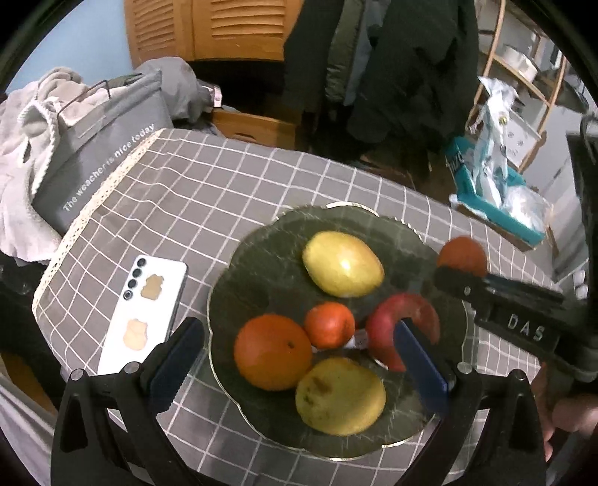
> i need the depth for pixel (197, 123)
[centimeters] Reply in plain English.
The depth of pixel (197, 123) is 64.4 centimeters.
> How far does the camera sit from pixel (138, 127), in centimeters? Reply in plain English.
The estimated depth of pixel (138, 127) from the camera is 30.3 centimeters.
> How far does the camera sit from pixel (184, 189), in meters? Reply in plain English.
Pixel (184, 189) has a depth from the camera of 0.294 meters.
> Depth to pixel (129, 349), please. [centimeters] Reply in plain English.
The camera sees pixel (129, 349) at a depth of 17.2 centimeters.
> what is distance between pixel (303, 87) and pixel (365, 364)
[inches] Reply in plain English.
The actual distance between pixel (303, 87) and pixel (365, 364) is close to 22.1 inches.
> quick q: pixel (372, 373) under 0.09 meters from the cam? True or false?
false
